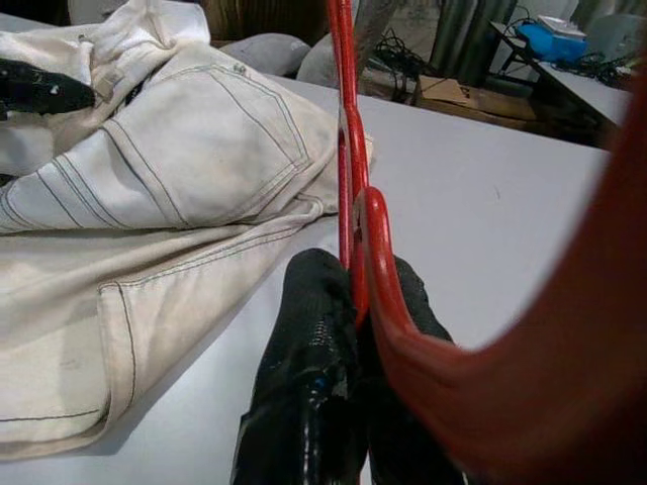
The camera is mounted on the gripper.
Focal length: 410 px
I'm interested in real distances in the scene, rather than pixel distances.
distance from pixel 324,183 to pixel 369,447? Tell me briefly.
Answer:
It comes to 31.6 cm.
Between pixel 324,183 and pixel 74,418, what's closest to the camera? Tell me briefly.
Answer:
It looks like pixel 74,418 is nearer.
Compute the depth of pixel 182,347 in camera coordinates. Tell me briefly.
Answer:
It's about 24.1 cm away.
How far off is pixel 369,447 from whoever took this picture? Tell me briefly.
Answer:
Estimated at 7.1 cm.
Depth of pixel 280,150 from the viewer? Tell me briefly.
Answer:
Roughly 34.6 cm from the viewpoint.
Does pixel 260,76 fall at a range of less than 24 cm from the camera? Return a boolean.
Answer:
False
